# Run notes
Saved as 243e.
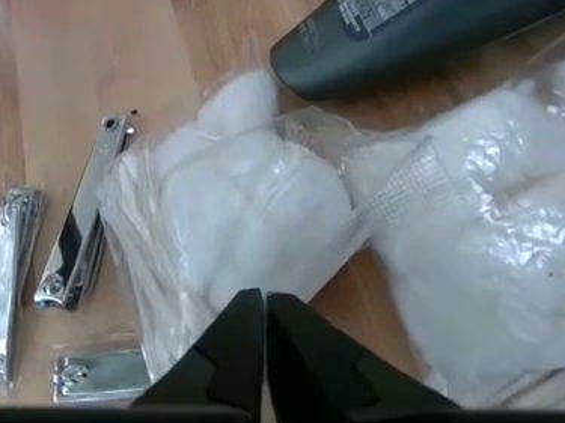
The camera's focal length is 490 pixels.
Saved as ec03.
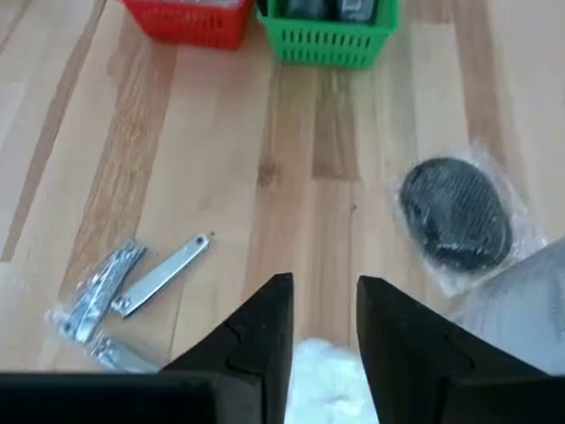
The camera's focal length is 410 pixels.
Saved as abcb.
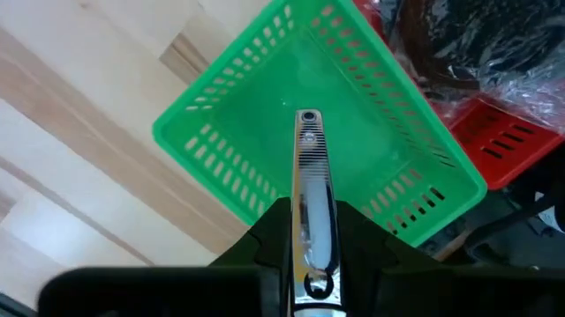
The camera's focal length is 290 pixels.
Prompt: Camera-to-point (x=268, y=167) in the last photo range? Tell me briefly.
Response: Roughly 207 millimetres from the viewpoint.

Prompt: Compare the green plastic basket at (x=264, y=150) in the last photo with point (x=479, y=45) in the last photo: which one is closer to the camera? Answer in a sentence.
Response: Point (x=479, y=45) in the last photo is nearer the lens.

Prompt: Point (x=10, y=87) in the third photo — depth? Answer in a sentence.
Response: It's roughly 185 millimetres from the lens.

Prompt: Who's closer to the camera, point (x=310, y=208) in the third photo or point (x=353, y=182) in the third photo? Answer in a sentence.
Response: Point (x=310, y=208) in the third photo is the nearer one.

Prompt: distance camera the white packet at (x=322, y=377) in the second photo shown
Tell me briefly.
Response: Approximately 252 millimetres.

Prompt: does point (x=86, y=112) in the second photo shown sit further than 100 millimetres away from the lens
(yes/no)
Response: yes

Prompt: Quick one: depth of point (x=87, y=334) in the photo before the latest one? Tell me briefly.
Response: About 284 millimetres.

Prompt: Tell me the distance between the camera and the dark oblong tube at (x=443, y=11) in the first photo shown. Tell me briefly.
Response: Looks like 134 millimetres.

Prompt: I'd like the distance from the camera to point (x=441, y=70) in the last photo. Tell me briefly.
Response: Around 160 millimetres.

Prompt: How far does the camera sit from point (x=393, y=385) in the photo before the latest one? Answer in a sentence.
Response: I'd say 78 millimetres.

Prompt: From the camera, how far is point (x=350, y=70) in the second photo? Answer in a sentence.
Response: I'd say 383 millimetres.

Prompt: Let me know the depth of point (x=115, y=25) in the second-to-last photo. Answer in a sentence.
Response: It's roughly 412 millimetres from the lens.

